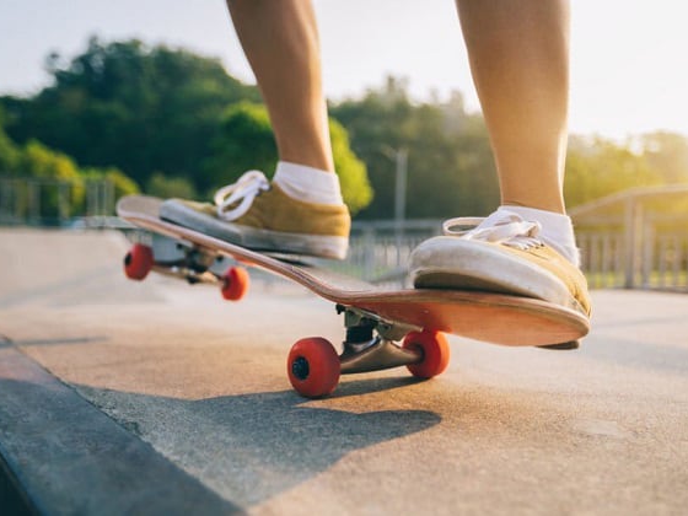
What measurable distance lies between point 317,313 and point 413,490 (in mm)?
2271

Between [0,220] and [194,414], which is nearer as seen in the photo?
[194,414]

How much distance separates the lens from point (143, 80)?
172 feet

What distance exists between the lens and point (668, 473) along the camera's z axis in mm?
807

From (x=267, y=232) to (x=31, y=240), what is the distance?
4.43 metres

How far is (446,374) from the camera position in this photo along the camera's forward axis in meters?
1.48

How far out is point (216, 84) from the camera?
55.1 m

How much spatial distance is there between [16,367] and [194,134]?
50391 mm

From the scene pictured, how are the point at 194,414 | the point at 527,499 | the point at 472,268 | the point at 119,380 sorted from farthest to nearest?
1. the point at 119,380
2. the point at 194,414
3. the point at 472,268
4. the point at 527,499

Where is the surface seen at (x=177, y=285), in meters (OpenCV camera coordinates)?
(-2.06, 0.34, 7.54)

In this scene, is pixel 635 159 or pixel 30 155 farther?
pixel 30 155

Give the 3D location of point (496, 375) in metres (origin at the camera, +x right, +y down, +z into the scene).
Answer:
(0.38, 0.29, 1.48)

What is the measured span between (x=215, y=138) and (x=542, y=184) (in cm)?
4651

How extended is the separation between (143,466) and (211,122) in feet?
167

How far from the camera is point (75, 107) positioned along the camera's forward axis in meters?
48.4

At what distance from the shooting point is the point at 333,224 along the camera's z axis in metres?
1.79

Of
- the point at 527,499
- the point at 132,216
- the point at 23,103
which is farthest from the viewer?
the point at 23,103

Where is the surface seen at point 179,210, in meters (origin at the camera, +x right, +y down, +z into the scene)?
(-0.50, -0.14, 1.85)

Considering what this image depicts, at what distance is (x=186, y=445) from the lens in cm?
90

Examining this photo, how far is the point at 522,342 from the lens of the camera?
3.48 feet

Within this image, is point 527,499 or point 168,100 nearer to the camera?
point 527,499

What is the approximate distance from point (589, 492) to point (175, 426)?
2.09 feet

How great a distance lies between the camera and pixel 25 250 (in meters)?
5.21
